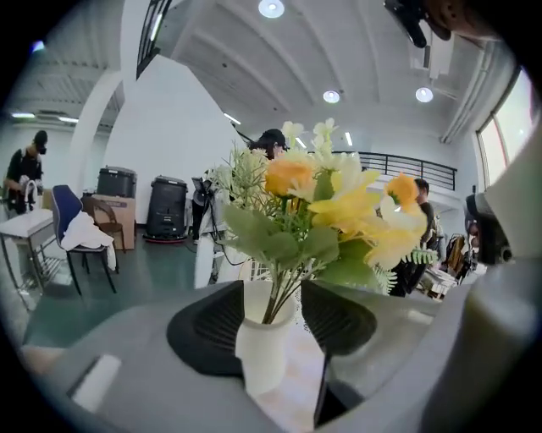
Prompt: Give the depth of the surface at column 218, row 255 relative to the camera. I need it in m. Use a full sentence.
Response: From the viewpoint of this photo, the surface at column 218, row 255 is 1.82 m away.

Prompt: I'd like to know which is nearer the camera: the surface at column 192, row 126 or the surface at column 179, row 194. Use a full sentence.
Response: The surface at column 192, row 126 and the surface at column 179, row 194 differ in depth, and the closer of them is the surface at column 179, row 194.

Prompt: dist the surface at column 173, row 187 to the surface at column 163, row 156? I need it in m. Use a full sentence.
Response: The distance of the surface at column 173, row 187 from the surface at column 163, row 156 is about 0.96 m.

